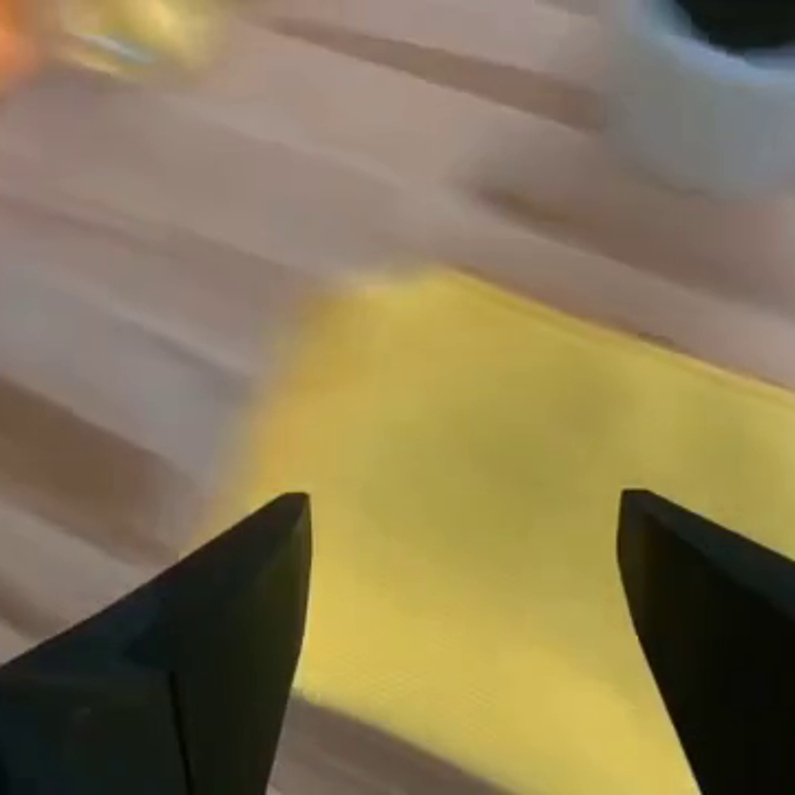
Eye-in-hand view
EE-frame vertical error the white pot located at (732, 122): 58 millimetres up.
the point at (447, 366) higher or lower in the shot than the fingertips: Higher.
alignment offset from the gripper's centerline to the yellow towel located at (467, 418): 12 millimetres right; 43 millimetres down.
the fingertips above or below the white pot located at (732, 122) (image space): Below.
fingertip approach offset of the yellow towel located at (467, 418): 146 millimetres.
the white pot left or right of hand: Right.
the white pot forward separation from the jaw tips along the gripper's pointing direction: 131 millimetres.
